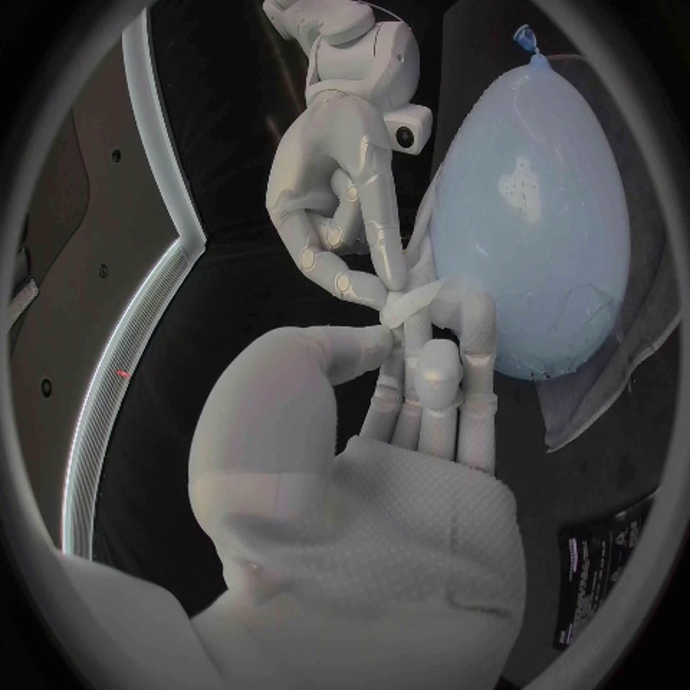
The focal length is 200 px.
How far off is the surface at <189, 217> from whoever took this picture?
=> 98.9 cm
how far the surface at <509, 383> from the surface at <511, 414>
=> 3.7 cm
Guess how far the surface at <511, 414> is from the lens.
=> 21.4 cm
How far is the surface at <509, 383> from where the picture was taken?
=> 22.3 cm
